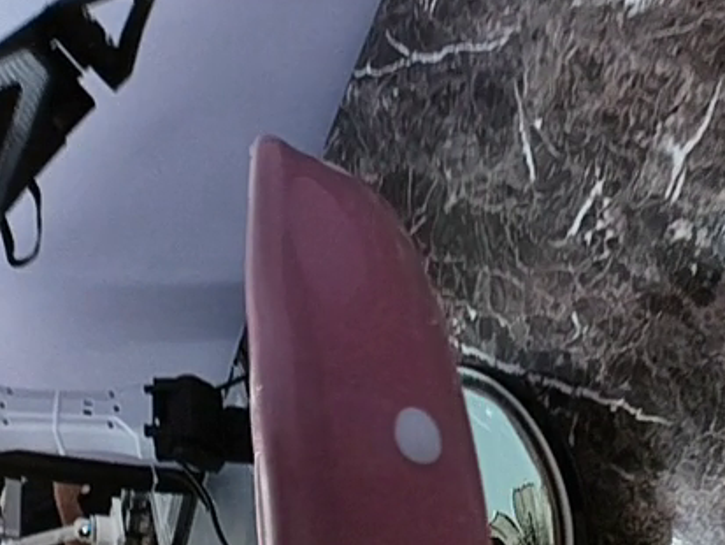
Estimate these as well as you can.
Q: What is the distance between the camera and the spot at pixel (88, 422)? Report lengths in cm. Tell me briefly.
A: 53.3 cm from the camera.
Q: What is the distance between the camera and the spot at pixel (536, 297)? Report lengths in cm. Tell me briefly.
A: 36.2 cm from the camera.
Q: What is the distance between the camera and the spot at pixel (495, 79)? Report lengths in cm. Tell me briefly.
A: 44.1 cm from the camera.
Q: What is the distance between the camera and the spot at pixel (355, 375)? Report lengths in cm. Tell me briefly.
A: 6.3 cm from the camera.
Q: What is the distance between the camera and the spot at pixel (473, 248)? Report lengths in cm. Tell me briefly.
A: 42.9 cm from the camera.
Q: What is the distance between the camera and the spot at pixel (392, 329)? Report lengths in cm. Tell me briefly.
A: 7.1 cm from the camera.
